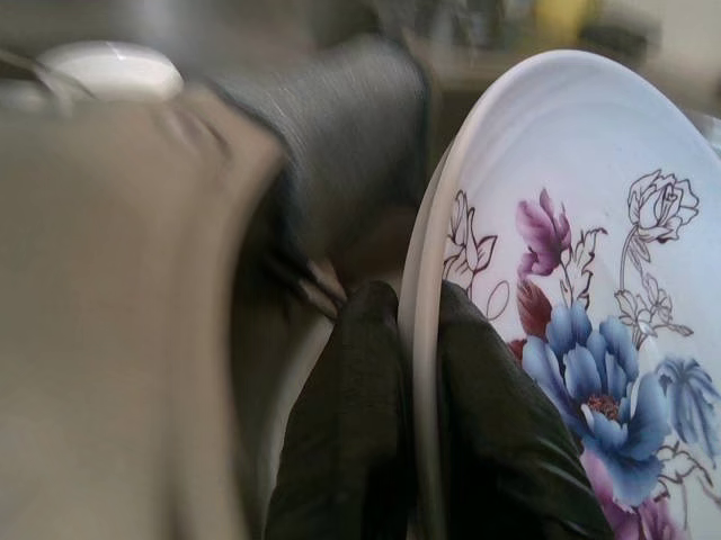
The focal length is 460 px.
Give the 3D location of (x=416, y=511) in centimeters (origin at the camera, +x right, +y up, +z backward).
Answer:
(0.8, -3.6, -6.6)

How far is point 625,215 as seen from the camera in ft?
0.527

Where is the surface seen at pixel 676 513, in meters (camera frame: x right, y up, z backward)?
(0.095, -0.075, -0.137)

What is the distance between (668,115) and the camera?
15.0 centimetres

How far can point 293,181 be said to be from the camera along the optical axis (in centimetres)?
20.2

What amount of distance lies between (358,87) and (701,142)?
0.489 ft

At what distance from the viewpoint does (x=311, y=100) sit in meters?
0.212

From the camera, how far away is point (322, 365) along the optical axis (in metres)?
0.067

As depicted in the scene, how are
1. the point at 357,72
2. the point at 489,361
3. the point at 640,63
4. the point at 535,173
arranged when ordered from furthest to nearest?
the point at 640,63 > the point at 357,72 > the point at 535,173 > the point at 489,361

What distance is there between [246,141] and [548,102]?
111 mm

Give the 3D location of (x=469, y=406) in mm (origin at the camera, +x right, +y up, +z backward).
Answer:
(15, -19, -60)

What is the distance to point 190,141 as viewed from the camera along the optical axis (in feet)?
0.570

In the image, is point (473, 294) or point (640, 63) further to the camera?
point (640, 63)

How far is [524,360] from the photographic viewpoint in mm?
125

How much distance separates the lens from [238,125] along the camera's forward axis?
0.185 metres

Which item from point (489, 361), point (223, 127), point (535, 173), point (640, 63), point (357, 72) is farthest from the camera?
point (640, 63)

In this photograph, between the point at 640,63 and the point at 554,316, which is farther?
the point at 640,63

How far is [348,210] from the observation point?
0.247 m

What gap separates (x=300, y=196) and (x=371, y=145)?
58 millimetres

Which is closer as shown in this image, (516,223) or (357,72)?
(516,223)

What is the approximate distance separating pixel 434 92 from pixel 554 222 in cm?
15.3

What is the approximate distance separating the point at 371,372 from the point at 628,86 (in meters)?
0.133
